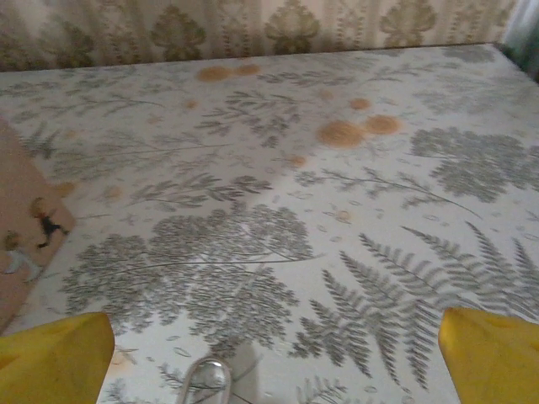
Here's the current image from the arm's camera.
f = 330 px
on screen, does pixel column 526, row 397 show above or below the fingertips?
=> below
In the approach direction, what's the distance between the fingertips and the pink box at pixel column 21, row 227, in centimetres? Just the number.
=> 9.7
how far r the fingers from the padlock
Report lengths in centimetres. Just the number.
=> 9.1
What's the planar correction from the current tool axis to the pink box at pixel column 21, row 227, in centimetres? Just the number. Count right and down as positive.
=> [-14.7, 2.2]
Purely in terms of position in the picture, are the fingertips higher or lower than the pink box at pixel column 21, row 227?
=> lower
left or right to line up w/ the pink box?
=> left
